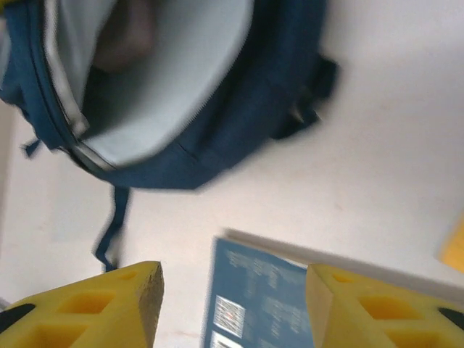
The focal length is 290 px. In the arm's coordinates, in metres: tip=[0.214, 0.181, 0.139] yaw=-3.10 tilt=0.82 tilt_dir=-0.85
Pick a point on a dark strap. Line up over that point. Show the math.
Dark strap: at (121, 193)
Where the gripper would land: (336, 243)
Error right in the picture ≈ -0.248 m
Error up in the picture ≈ 0.043 m
Picture right, in the arm's axes = (cos(yaw), sin(yaw)) = (cos(-3.10), sin(-3.10)) = (-0.999, -0.042)
Picture up, in the arm's axes = (-sin(yaw), cos(yaw)) = (0.042, -0.999)
Move = error right × picture right + error up × picture up = -0.248 × (-0.999, -0.042) + 0.043 × (0.042, -0.999) = (0.250, -0.033) m
Target = tip + move = (0.214, 0.181) + (0.250, -0.033) = (0.464, 0.148) m
Length of the move = √(0.250² + (-0.033)²) = 0.252 m
Lined up already (within 0.02 m)? 0.252 ≥ 0.02, so no
